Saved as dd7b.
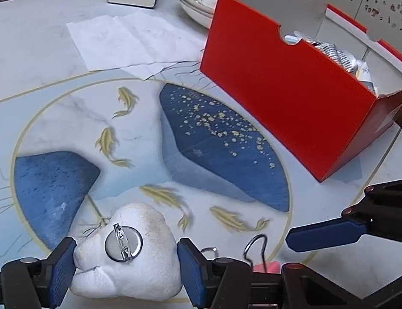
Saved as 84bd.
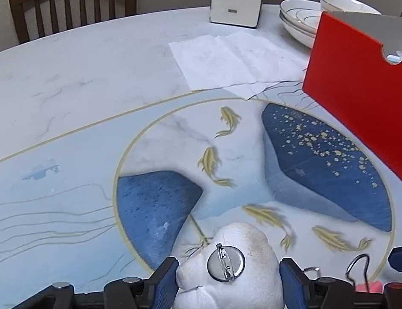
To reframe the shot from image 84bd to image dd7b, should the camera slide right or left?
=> Right
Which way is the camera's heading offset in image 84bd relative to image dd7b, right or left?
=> Left
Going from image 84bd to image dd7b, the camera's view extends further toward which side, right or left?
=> Right
